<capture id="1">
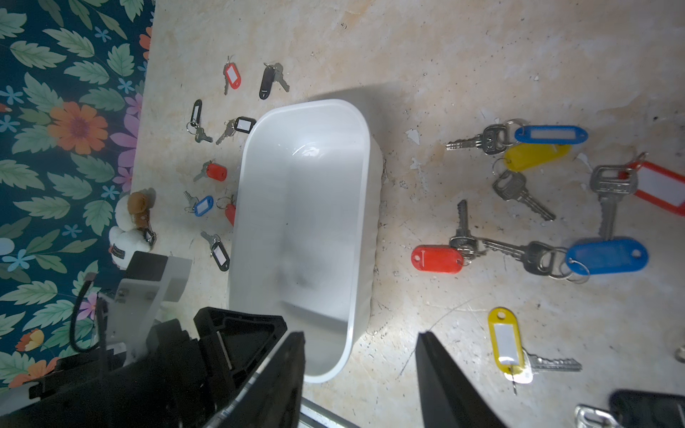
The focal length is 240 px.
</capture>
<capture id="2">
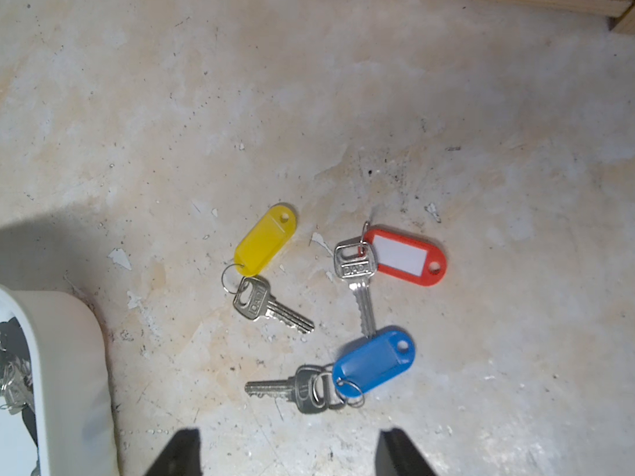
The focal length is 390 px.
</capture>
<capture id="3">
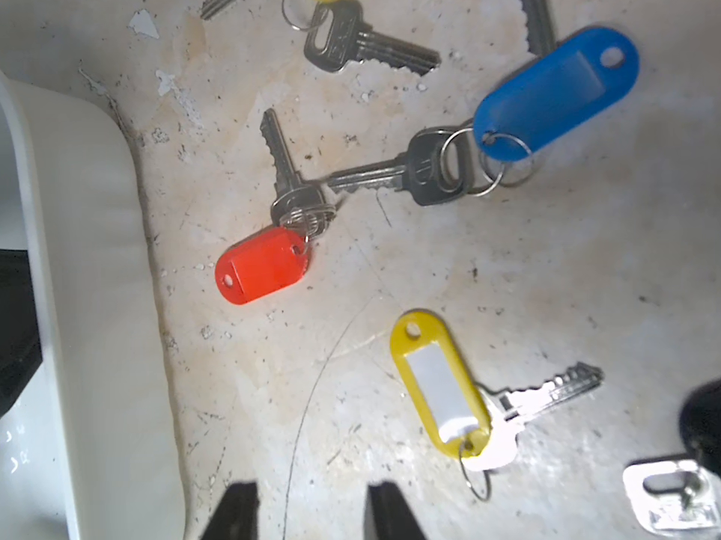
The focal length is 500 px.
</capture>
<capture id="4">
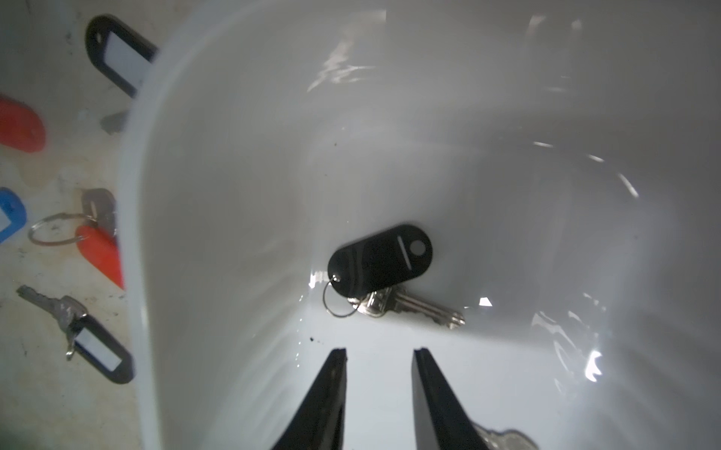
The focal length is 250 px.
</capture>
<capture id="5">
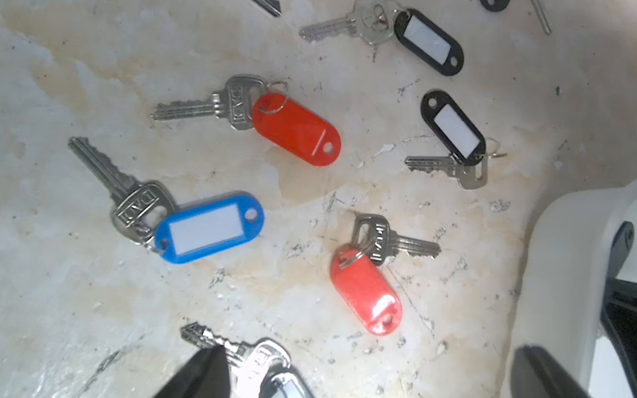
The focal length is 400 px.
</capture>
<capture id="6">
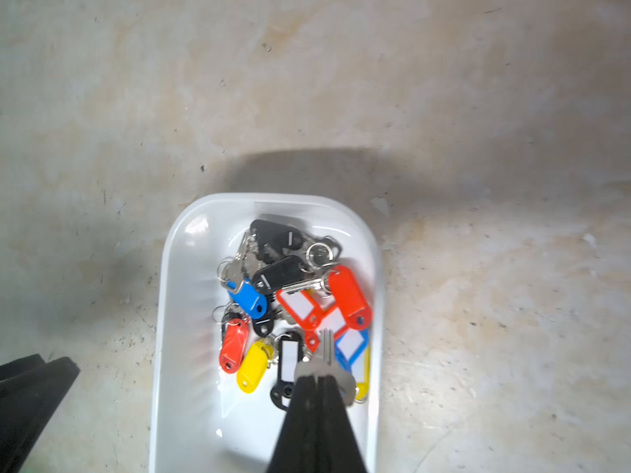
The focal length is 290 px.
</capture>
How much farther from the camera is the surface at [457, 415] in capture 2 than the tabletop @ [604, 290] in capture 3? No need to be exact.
6 centimeters

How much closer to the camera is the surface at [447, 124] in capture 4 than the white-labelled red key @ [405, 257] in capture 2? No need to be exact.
13 centimeters

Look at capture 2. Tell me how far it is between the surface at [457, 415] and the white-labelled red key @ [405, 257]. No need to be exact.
~8 centimeters

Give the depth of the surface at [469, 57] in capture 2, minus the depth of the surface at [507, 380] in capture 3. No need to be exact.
5 centimeters

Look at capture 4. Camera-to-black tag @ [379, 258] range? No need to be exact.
~11 centimeters

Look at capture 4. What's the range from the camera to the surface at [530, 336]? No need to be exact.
~11 centimeters

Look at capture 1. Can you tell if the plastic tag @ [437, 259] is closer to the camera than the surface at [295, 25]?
yes

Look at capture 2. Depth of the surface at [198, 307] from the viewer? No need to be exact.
~25 centimeters

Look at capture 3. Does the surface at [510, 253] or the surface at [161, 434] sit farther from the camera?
the surface at [161, 434]

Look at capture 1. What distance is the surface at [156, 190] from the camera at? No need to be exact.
~49 centimeters

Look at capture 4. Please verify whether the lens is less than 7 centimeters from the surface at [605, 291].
no

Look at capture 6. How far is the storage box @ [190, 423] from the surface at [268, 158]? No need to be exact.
~22 centimeters

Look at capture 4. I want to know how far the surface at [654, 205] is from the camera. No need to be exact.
~9 centimeters

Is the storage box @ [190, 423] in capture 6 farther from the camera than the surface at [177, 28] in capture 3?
yes

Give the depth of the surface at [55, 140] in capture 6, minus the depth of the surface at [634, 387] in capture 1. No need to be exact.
16 centimeters

